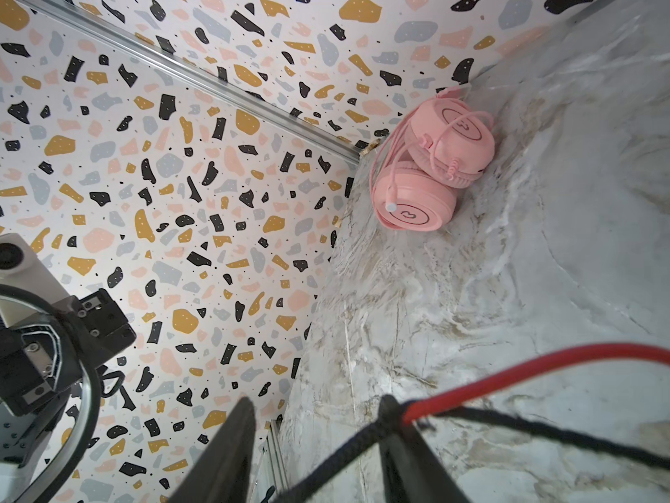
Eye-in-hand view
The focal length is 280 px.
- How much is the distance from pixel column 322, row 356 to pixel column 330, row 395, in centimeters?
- approx 9 centimetres
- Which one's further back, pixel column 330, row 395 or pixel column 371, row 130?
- Pixel column 371, row 130 is farther.
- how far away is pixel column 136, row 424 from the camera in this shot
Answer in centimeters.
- Around 66 centimetres.
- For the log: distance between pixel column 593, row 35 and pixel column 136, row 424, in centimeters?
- Approximately 101 centimetres.
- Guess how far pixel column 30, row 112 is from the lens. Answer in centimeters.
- Around 57 centimetres.
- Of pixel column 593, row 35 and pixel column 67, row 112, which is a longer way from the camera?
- Pixel column 67, row 112 is the more distant one.
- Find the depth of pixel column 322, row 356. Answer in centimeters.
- That's 60 centimetres.
